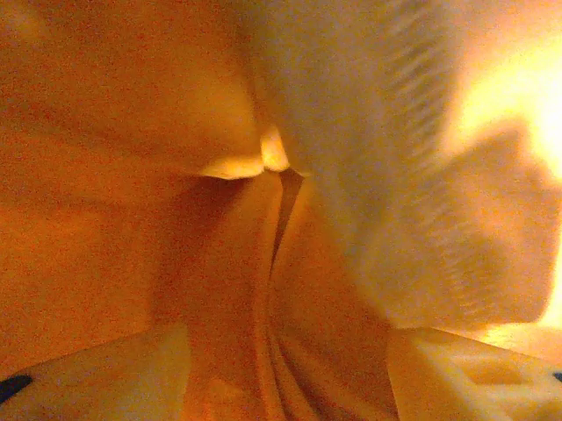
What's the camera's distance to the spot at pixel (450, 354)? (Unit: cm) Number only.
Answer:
7.2
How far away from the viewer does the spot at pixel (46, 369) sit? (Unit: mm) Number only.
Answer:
68
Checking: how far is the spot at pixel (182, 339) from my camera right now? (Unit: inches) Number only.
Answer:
3.5
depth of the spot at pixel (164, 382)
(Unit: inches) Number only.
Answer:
3.1
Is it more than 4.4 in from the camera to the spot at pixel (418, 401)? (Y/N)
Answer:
N
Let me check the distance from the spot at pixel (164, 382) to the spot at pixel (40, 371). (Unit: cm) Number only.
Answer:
2.5
